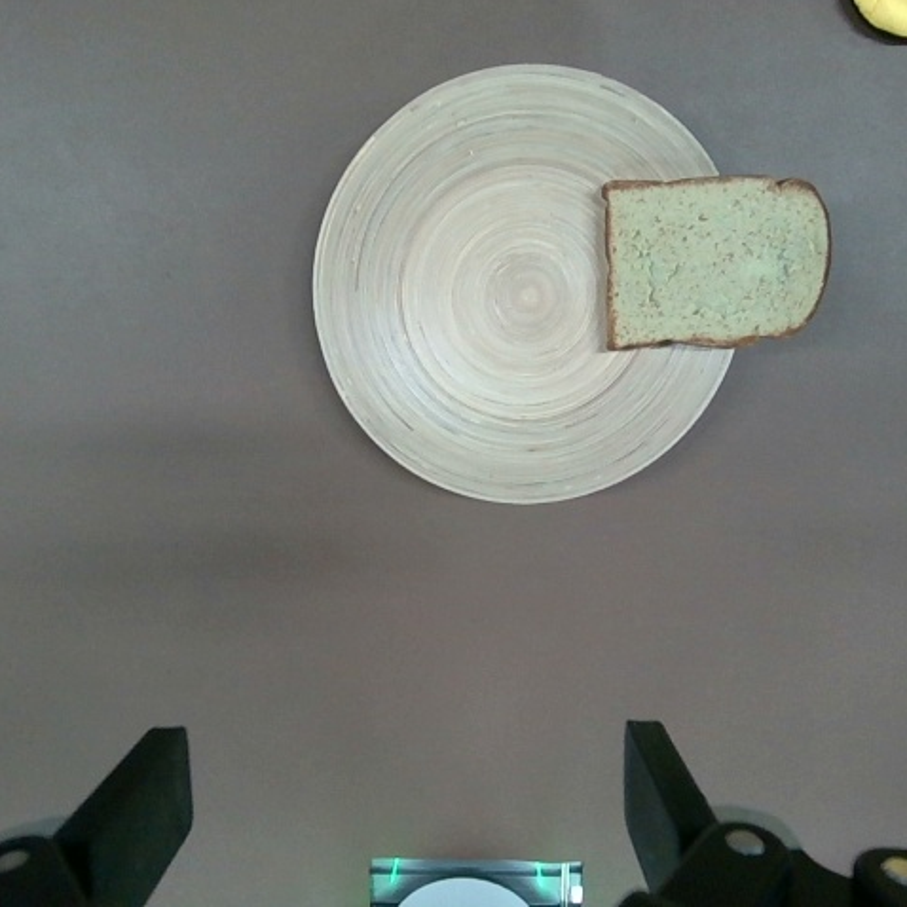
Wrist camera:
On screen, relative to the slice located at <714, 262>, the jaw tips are lower.
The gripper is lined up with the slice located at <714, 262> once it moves 7.1 inches right and 6.5 inches up.
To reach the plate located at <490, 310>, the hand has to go right.
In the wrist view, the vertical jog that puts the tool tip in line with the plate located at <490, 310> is 5.5 inches up.
